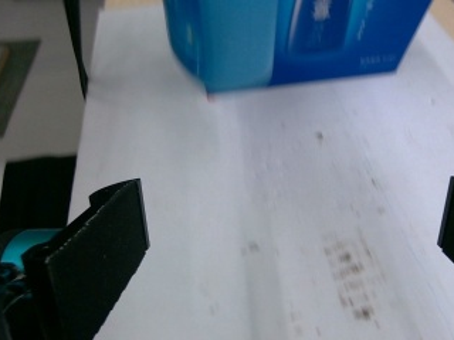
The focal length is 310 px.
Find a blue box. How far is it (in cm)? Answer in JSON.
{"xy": [233, 43], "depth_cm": 31.4}
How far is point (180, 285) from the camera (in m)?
0.25
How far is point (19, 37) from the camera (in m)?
1.56
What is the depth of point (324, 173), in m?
0.31
